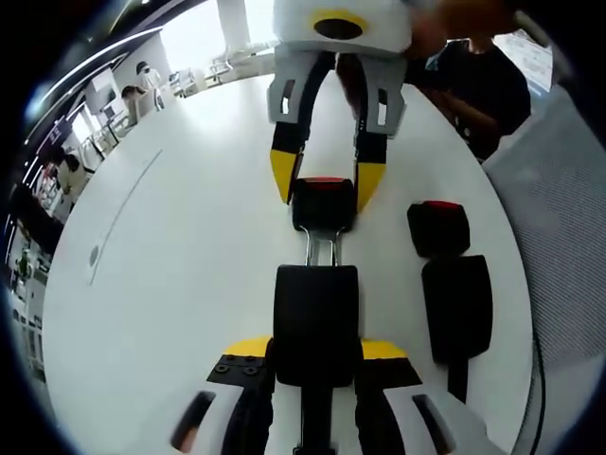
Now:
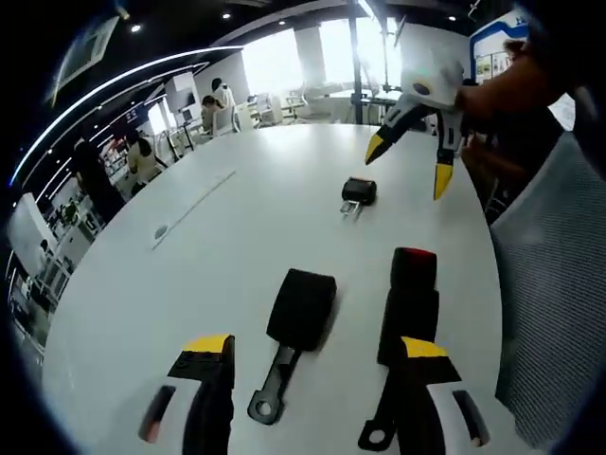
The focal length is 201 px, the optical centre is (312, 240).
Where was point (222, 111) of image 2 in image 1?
[144, 96]
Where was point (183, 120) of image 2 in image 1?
[106, 119]
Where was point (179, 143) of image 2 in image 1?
[106, 145]
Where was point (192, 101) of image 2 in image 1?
[113, 97]
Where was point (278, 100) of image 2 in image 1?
[202, 72]
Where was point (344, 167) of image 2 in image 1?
hidden
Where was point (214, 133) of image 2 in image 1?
[138, 121]
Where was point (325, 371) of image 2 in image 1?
hidden
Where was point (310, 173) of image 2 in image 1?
[255, 127]
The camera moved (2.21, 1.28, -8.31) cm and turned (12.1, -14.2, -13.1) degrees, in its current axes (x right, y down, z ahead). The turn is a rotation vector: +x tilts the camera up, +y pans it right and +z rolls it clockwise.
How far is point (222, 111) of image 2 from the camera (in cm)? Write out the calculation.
Match in image 1: (144, 96)
Lens distortion: too large to triangulate
Depth ≈ 195.1 cm
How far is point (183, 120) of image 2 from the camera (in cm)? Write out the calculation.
Match in image 1: (106, 119)
Lens distortion: too large to triangulate
Depth ≈ 252.3 cm
